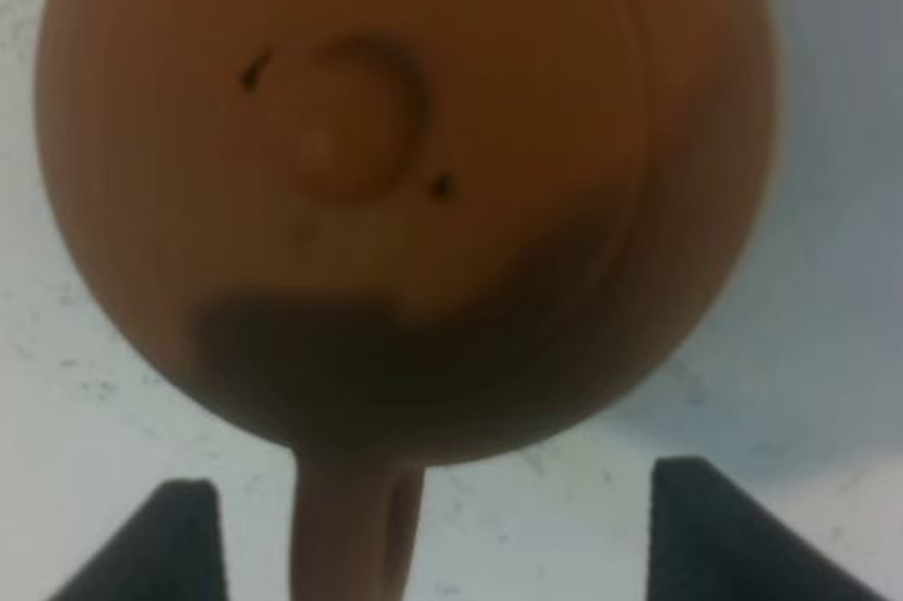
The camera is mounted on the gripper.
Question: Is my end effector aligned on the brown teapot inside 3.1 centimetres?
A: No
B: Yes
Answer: A

